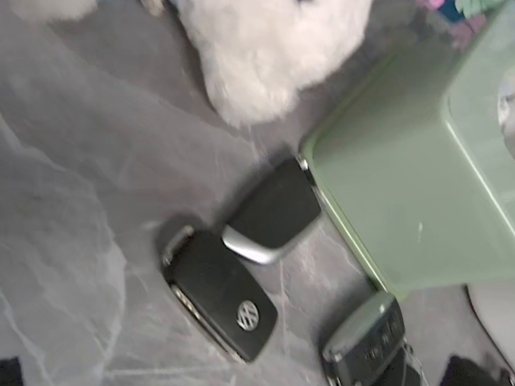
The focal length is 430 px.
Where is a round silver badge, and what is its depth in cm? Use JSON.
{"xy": [246, 314], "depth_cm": 21.5}
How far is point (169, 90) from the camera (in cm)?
24.8
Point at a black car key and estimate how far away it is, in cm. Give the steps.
Location: (216, 289)
Edges: (174, 240), (264, 344)
Span in pixels = sqrt((264 - 174)**2 + (344 - 240)**2) = 138 px
Real span ~ 6.6 cm
Distance from the camera = focal length * real span / span in pixels = 430 * 6.6 / 138 = 20.6 cm
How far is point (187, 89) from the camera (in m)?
0.255
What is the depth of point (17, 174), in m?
0.192
